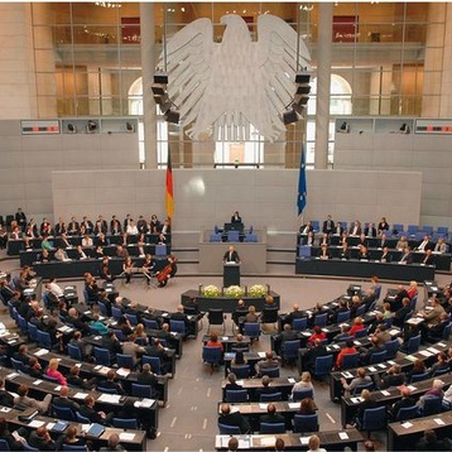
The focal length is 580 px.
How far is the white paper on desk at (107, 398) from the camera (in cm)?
1001.2
